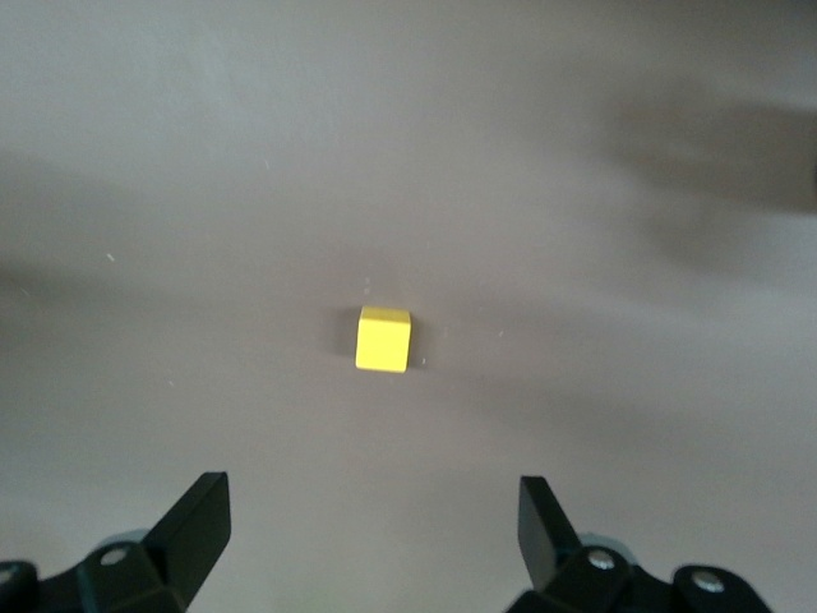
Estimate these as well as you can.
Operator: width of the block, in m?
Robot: 0.052
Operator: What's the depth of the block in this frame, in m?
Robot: 0.472
